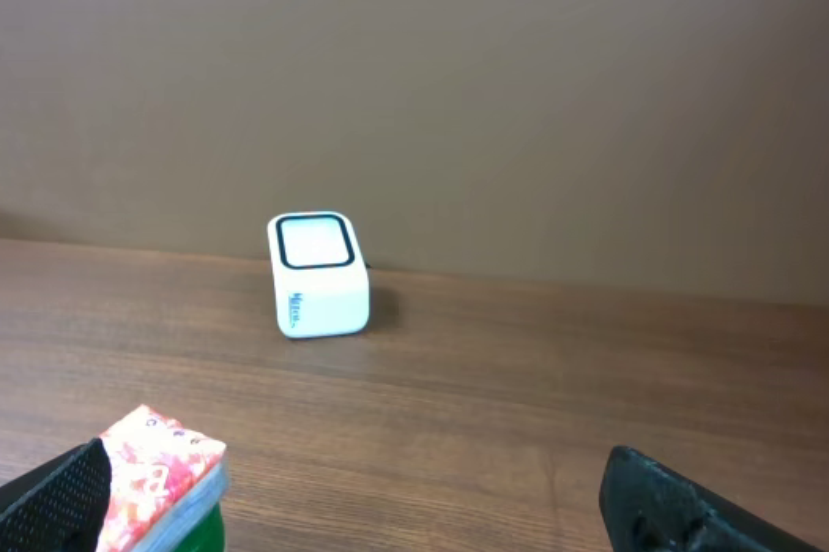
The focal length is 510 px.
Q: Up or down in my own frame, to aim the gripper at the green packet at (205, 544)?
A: Down.
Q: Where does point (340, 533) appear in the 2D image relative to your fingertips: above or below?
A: Below.
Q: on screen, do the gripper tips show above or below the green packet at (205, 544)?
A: Above.
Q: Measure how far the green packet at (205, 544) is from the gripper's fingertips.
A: Roughly 0.135 m.
